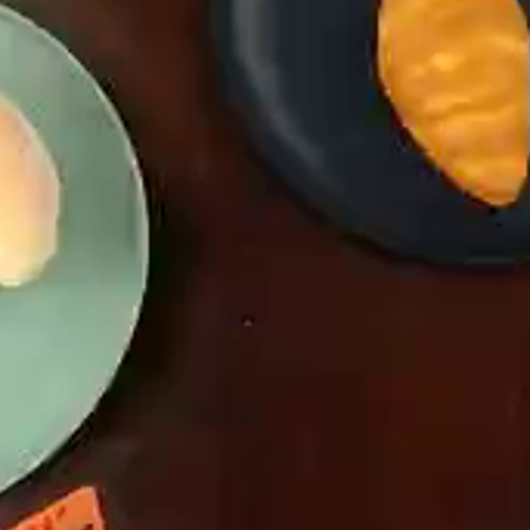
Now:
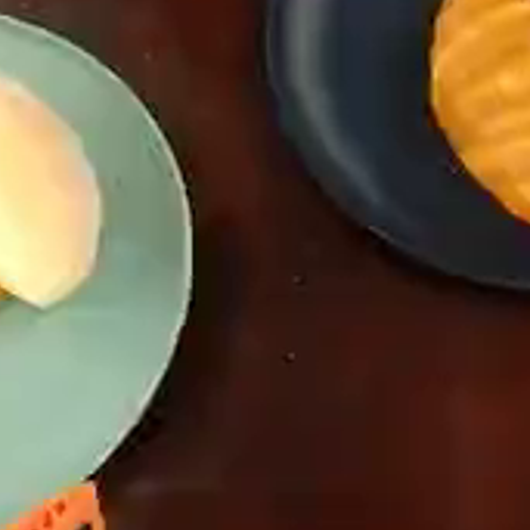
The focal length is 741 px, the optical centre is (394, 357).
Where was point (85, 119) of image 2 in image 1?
[38, 100]
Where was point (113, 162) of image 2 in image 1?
[68, 144]
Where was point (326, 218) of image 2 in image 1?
[279, 189]
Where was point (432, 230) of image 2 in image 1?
[379, 203]
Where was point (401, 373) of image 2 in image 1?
[349, 341]
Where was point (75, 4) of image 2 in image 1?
out of view
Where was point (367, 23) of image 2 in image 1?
out of view
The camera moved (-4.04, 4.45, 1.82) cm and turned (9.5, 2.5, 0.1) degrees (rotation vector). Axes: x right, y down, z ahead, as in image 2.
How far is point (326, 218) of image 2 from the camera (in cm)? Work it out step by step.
In image 1: (279, 189)
Lens distortion: small
Without the rotation = (279, 189) rotated by (-9.5, -2.5, -0.1) degrees = (248, 314)
Disparity in y = 314 − 218 = 96 px
Pixels from centre = 314 − 357 = -43 px
Depth = (focal length × move down − pixels from centre × move ahead) / disparity = (741 × 4.45 − (-43) × 1.82) / 96 = (3297.45 − (-78.26)) / 96 = 3375.71 / 96 = 35.2 cm
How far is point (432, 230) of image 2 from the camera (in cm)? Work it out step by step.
In image 1: (379, 203)
Lens distortion: small
Without the rotation = (379, 203) rotated by (-9.5, -2.5, -0.1) degrees = (347, 328)
Disparity in y = 328 − 230 = 98 px
Pixels from centre = 328 − 357 = -29 px
Depth = (focal length × move down − pixels from centre × move ahead) / disparity = (741 × 4.45 − (-29) × 1.82) / 98 = (3297.45 − (-52.78)) / 98 = 3350.23 / 98 = 34.2 cm
